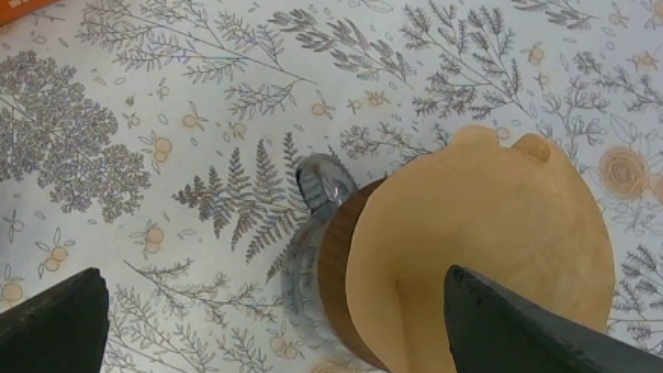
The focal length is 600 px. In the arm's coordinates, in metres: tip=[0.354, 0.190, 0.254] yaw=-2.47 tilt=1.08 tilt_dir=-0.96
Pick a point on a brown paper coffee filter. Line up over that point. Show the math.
Brown paper coffee filter: pixel (513, 216)
Where the gripper would land: (237, 316)
Gap right in the image ≈ 0.099 m
Gap up in the image ≈ 0.031 m
Image right, in the arm's axes = (cos(yaw), sin(yaw)) = (cos(-2.47), sin(-2.47)) = (-0.783, -0.622)
Image up, in the arm's axes = (-sin(yaw), cos(yaw)) = (0.622, -0.783)
Move = gap right × image right + gap up × image up = 0.099 × (-0.783, -0.622) + 0.031 × (0.622, -0.783) = (-0.058, -0.086) m
Target = tip + move = (0.354, 0.190) + (-0.058, -0.086) = (0.296, 0.104) m
Distance to move = √((-0.058)² + (-0.086)²) = 0.104 m
Lined up already (within 0.02 m)? 0.104 ≥ 0.02, so no
